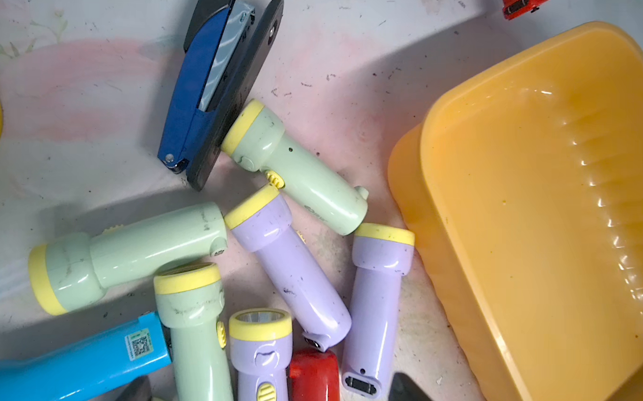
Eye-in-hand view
- closer to viewer the surface at 245,7 vs the surface at 408,5: The surface at 245,7.
- nearer item, the surface at 338,18 vs the surface at 268,303: The surface at 268,303.
- closer to camera (the surface at 359,47 vs the surface at 102,86): The surface at 102,86.
- depth of the surface at 458,208: 13 in.
